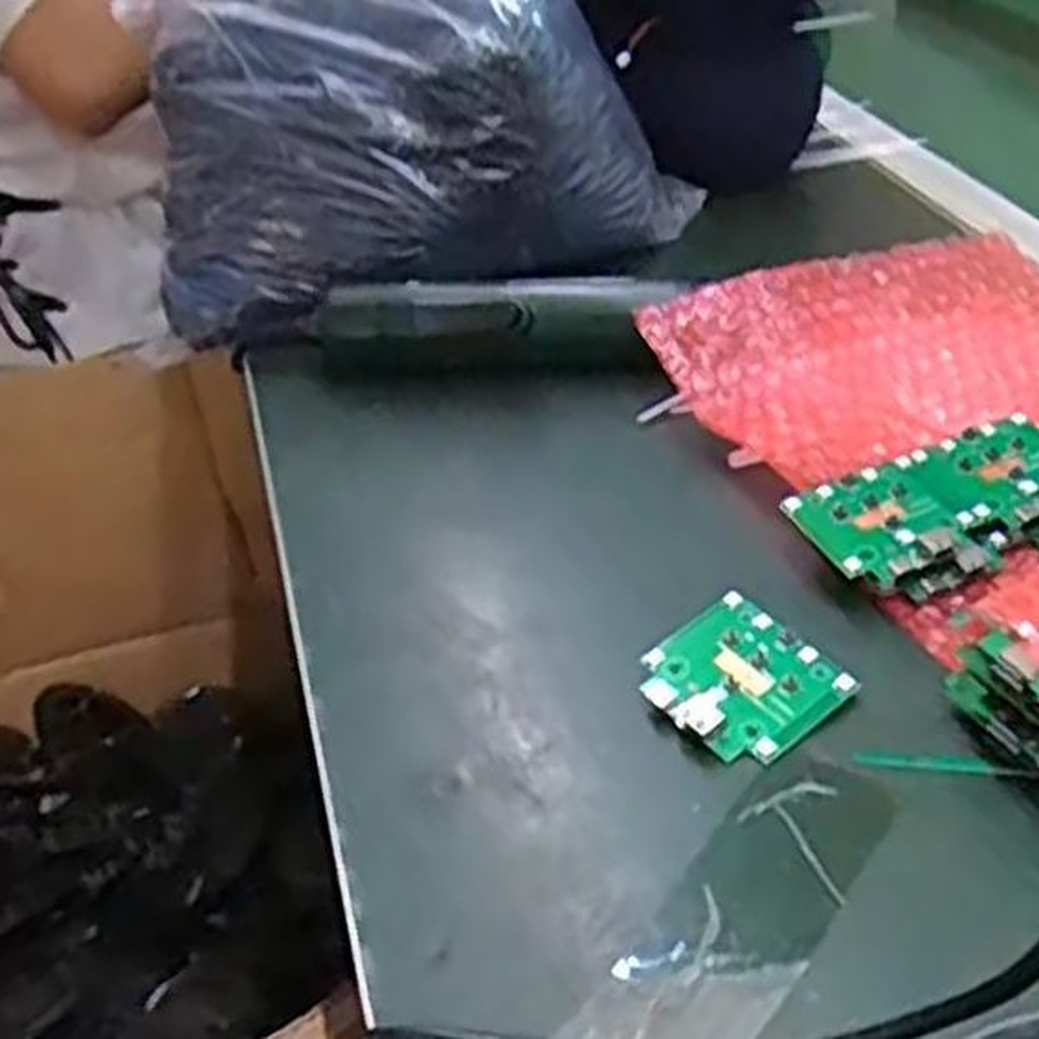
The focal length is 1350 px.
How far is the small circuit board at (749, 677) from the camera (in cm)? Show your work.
Edge pixels: (674, 631), (808, 734)
Physical size: about 5.5 cm
Size in pixels = sqrt((808 - 674)^2 + (734 - 631)^2) = 169 px
Depth = focal length * physical size / size in pixels = 1350 * 5.5 / 169 = 43.9 cm
